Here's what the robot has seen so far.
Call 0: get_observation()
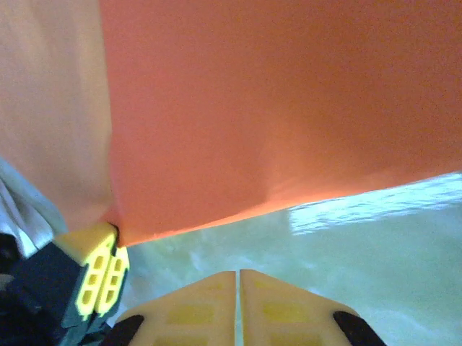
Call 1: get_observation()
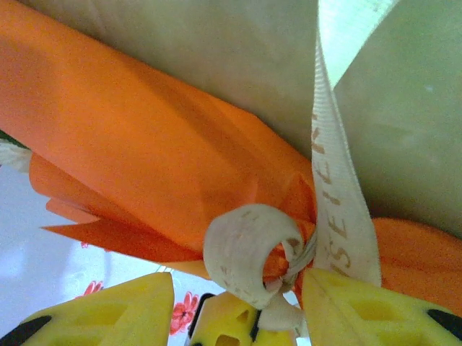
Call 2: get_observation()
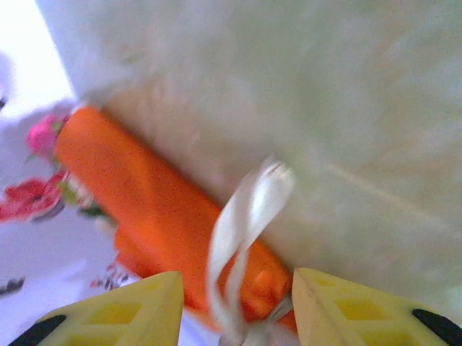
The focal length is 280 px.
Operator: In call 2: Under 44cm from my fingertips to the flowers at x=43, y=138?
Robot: yes
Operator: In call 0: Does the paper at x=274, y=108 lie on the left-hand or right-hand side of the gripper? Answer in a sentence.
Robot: To reach the paper at x=274, y=108, the hand has to go right.
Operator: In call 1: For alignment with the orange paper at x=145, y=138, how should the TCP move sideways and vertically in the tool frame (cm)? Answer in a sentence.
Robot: Aligning the claw with the orange paper at x=145, y=138 in the end effector's frame takes 3.7cm left and 3.8cm up.
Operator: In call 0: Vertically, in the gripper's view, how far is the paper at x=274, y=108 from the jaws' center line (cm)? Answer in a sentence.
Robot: Aligning the fingers with the paper at x=274, y=108, as seen in the wrist camera, takes a vertical move of 4.5cm up.
